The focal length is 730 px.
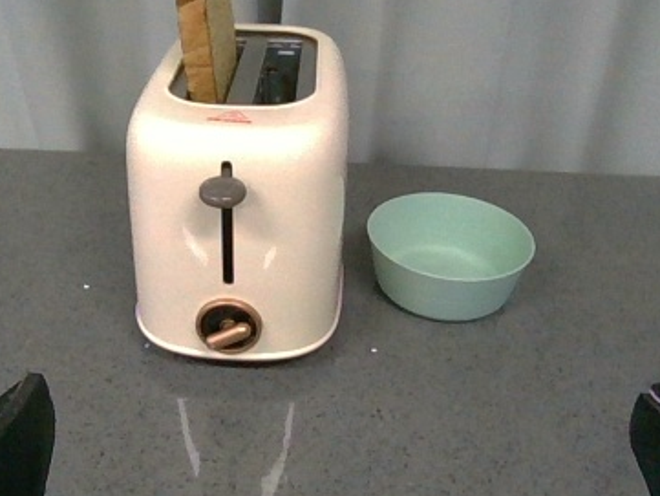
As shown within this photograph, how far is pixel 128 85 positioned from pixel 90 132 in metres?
0.072

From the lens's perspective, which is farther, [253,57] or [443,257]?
[443,257]

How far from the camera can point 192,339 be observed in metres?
0.442

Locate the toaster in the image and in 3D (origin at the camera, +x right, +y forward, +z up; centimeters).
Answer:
(236, 220), at (-5.1, 39.6, 1.5)

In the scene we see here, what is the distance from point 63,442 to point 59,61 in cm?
42.2

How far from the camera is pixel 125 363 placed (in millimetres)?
463

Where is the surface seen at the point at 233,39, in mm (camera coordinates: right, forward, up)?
(-67, 495, 142)

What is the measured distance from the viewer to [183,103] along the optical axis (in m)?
0.410

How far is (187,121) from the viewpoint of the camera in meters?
0.390

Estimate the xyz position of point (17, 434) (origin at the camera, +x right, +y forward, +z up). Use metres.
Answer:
(-0.038, 0.085, -0.023)

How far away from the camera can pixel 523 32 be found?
0.678 meters

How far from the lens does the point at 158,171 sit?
1.282 ft

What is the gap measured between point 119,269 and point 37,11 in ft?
0.901

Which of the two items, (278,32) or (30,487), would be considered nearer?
(30,487)

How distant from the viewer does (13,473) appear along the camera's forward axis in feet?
0.278

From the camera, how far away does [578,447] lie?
431 mm

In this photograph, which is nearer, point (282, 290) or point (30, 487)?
point (30, 487)

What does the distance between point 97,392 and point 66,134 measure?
1.240ft
